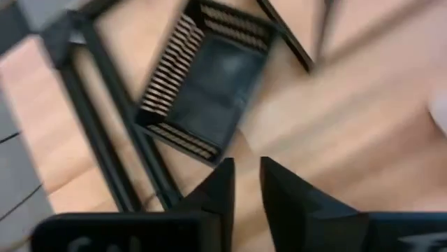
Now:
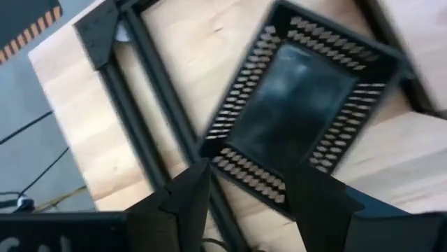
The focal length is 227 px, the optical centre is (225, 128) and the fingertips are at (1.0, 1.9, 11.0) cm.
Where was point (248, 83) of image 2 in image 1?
[178, 65]
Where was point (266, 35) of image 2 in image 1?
[184, 23]
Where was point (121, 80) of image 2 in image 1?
[75, 78]
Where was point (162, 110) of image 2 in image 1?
[109, 97]
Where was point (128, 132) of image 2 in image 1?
[80, 122]
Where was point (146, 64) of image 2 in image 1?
[96, 61]
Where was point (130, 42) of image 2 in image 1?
[84, 44]
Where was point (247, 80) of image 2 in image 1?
[176, 62]
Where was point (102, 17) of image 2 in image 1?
[60, 24]
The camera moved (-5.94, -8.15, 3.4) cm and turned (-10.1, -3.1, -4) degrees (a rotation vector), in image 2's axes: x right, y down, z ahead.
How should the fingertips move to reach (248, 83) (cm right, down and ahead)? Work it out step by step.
Same point in image 1: (178, 65)
Lens distortion: small
Corrected for the turn = (178, 65) rotated by (10.1, 3.1, 4) degrees = (194, 17)
Shift in y = 17 - 83 = -66 px
Pixels from centre = 17 - 128 = -111 px
Depth = (focal length * move down - pixels from centre * move ahead) / shift = (227 * (-8.15) - (-111) * 3.4) / (-66) = (-1850.05 - (-377.4)) / (-66) = -1472.65 / (-66) = 22.3 cm
Right of the camera = (x - centre x) * depth / focal length = (248 - 225) * 22.3 / 227 = 2.3 cm
Down from the camera = (y - centre y) * depth / focal length = (83 - 128) * 22.3 / 227 = -4.4 cm
From the fingertips = (right, down, depth) - fingertips = (2.3, -4.4, 22.3) - (1.0, 1.9, 11.0) = (1.3, -6.3, 11.3) cm
Would closing now pinch that exact spot? no
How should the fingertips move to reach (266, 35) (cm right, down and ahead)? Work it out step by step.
Same point in image 1: (184, 23)
Lens distortion: small
Corrected for the turn = (184, 23) rotated by (10.1, 3.1, 4) degrees = (203, -32)
Shift in y = -32 - 35 = -67 px
Pixels from centre = -32 - 128 = -160 px
Depth = (focal length * move down - pixels from centre * move ahead) / shift = (227 * (-8.15) - (-160) * 3.4) / (-67) = (-1850.05 - (-544)) / (-67) = -1306.05 / (-67) = 19.5 cm
Right of the camera = (x - centre x) * depth / focal length = (266 - 225) * 19.5 / 227 = 3.5 cm
Down from the camera = (y - centre y) * depth / focal length = (35 - 128) * 19.5 / 227 = -8.0 cm
From the fingertips = (right, down, depth) - fingertips = (3.5, -8.0, 19.5) - (1.0, 1.9, 11.0) = (2.5, -9.9, 8.5) cm
Would closing now pinch that exact spot? no
